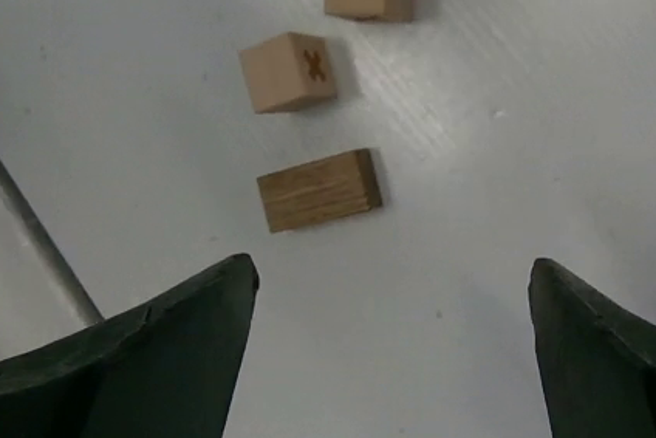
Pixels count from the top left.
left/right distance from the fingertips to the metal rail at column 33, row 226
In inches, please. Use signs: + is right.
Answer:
-9.7
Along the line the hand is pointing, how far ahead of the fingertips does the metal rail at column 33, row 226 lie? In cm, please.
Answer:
15.5
